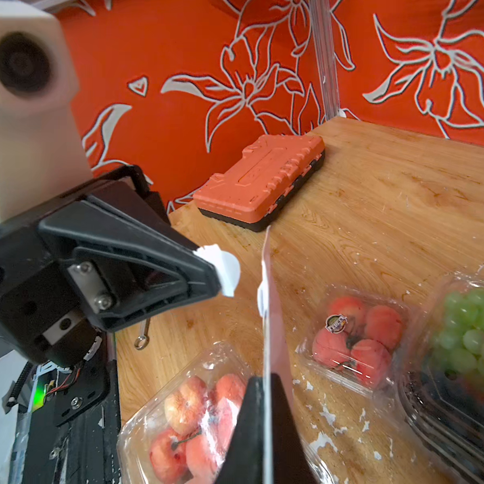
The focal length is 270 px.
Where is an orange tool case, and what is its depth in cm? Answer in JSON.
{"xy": [245, 195], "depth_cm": 52.2}
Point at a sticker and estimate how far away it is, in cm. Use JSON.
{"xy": [336, 321], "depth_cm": 29.7}
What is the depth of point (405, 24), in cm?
54.8
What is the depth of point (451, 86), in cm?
53.1
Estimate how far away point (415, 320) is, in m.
0.266
